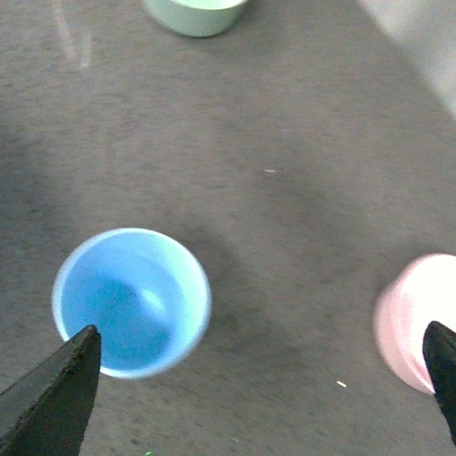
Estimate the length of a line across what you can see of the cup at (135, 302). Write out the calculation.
Real size ≈ 8.4 cm
Edges: (74, 251), (192, 351)
Apparent size = √((192 − 74)² + (351 − 251)²) = 155 px
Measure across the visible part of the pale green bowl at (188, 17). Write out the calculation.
Real size ≈ 8.5 cm
Edges: (153, 18), (238, 18)
Apparent size = 238 − 153 = 85 px
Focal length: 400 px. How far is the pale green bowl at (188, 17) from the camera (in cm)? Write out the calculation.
Depth = focal length × real size / apparent size = 400 × 8.5 / 85 = 40.0 cm
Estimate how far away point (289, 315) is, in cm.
32.8
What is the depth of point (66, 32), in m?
0.363
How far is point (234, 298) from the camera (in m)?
0.320
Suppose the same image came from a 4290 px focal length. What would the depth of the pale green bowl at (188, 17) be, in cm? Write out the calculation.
Depth = focal length × real size / apparent size = 4290 × 8.5 / 85 = 429.0 cm
